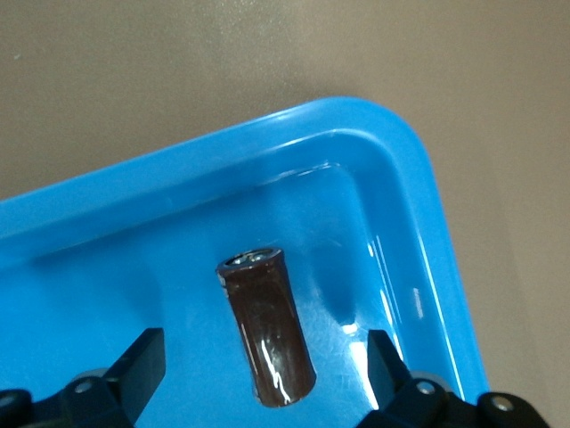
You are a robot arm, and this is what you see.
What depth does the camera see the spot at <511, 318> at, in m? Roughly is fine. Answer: 0.17m.
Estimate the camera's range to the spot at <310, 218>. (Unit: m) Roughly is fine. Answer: Roughly 0.16m from the viewpoint.
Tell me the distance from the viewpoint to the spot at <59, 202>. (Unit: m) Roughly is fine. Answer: Estimated at 0.13m.
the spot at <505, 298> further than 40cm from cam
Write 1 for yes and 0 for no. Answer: 0
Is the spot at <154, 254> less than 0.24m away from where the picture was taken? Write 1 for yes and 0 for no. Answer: 1
